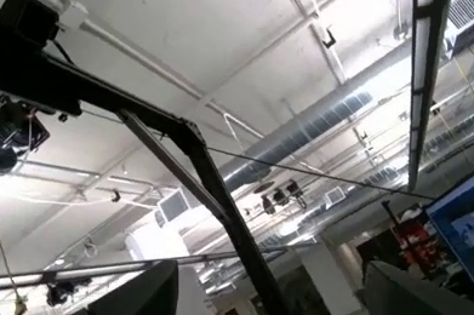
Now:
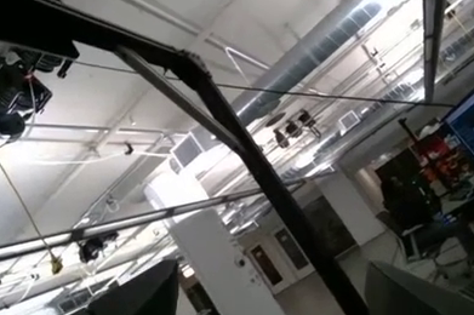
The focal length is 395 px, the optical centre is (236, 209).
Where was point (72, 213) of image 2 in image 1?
[47, 253]
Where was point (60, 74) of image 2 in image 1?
[61, 118]
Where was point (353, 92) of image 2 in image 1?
[340, 170]
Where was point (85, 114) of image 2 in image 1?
[79, 158]
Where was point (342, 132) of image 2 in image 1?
[327, 206]
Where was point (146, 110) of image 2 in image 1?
[139, 161]
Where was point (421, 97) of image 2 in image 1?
[405, 182]
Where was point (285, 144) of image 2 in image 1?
[271, 211]
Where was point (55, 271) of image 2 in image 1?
[17, 314]
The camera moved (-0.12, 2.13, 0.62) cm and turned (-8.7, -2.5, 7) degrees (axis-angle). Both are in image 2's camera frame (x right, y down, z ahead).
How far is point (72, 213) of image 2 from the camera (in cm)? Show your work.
In image 1: (47, 253)
Lens distortion: small
Without the rotation = (47, 253) rotated by (8.7, 2.5, -7) degrees = (72, 214)
Parallax in y = 214 - 213 = 1 px, too small to triangulate
Depth by eye: about 519.5 cm
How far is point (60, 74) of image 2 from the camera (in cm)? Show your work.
In image 1: (61, 118)
Lens distortion: small
Without the rotation = (61, 118) rotated by (8.7, 2.5, -7) degrees = (61, 77)
Parallax in y = 77 - 74 = 3 px, too small to triangulate
Depth by eye: about 285.6 cm
